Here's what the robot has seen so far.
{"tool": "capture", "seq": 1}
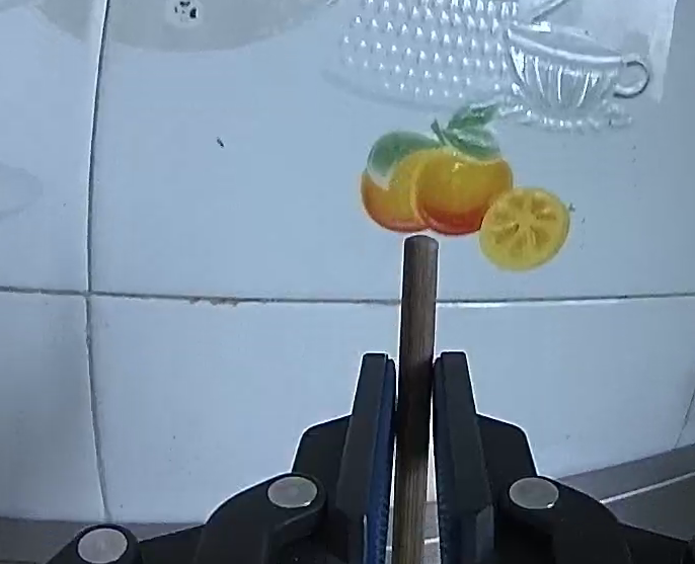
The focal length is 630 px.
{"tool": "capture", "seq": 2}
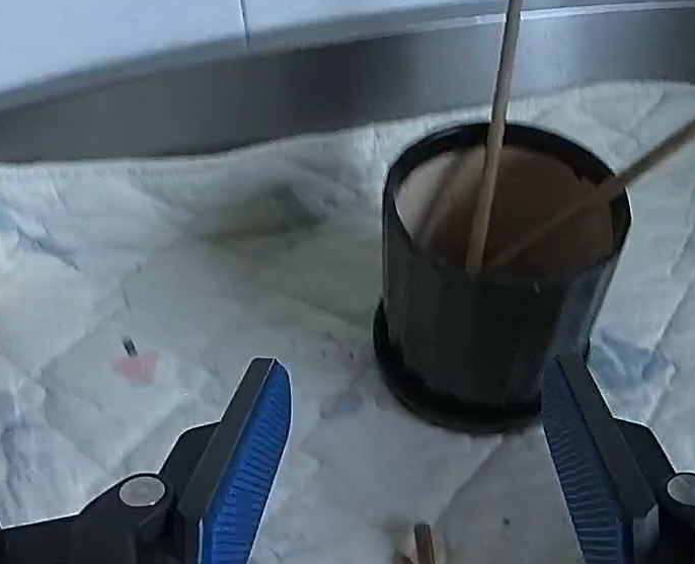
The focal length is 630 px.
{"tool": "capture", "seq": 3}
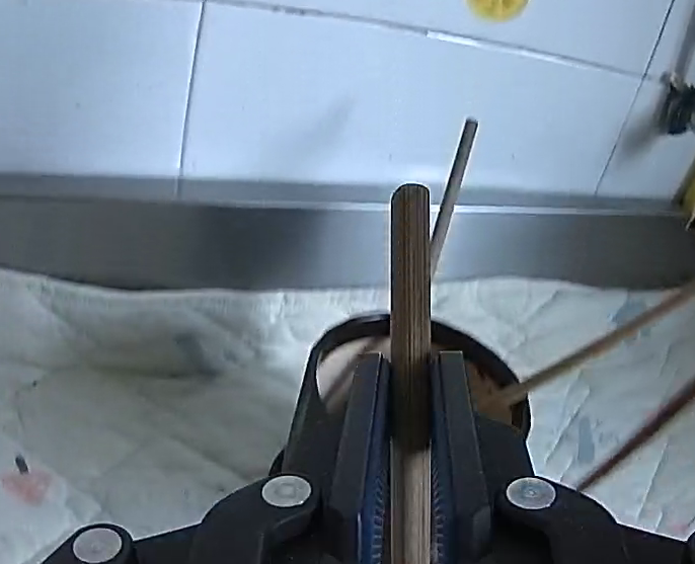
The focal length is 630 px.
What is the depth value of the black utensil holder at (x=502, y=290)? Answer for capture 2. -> Approximately 22.1 cm.
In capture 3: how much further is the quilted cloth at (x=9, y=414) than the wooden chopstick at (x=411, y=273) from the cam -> The quilted cloth at (x=9, y=414) is 19.4 cm farther back.
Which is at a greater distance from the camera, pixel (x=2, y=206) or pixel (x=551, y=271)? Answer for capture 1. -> The more distant is pixel (x=551, y=271).
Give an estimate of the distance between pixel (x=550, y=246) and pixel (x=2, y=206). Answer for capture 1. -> roughly 22.7 cm
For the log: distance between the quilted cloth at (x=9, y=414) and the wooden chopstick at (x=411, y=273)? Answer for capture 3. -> About 30.1 cm.
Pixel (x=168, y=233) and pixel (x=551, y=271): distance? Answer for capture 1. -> Estimated: 16.8 cm.
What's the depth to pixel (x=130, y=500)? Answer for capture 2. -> Roughly 7.9 cm from the viewpoint.
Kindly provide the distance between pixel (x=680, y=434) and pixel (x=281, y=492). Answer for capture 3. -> approx 45.3 cm
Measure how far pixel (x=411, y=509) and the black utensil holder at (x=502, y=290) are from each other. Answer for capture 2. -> Close to 11.8 cm.
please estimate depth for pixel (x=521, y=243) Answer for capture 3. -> Around 45.7 cm.
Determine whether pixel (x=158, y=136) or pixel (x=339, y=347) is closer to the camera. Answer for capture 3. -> Pixel (x=339, y=347), by the look of it.
